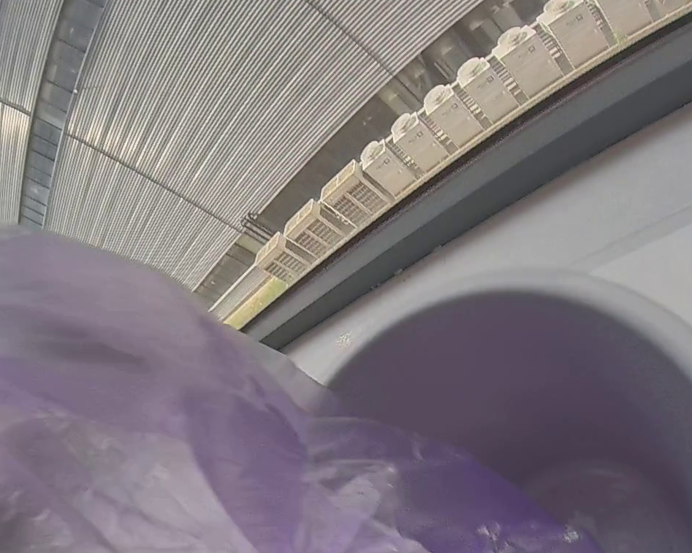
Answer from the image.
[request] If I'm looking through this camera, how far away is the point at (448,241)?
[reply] 0.562 metres
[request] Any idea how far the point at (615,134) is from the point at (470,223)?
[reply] 0.221 metres
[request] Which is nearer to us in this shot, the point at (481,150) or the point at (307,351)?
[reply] the point at (481,150)
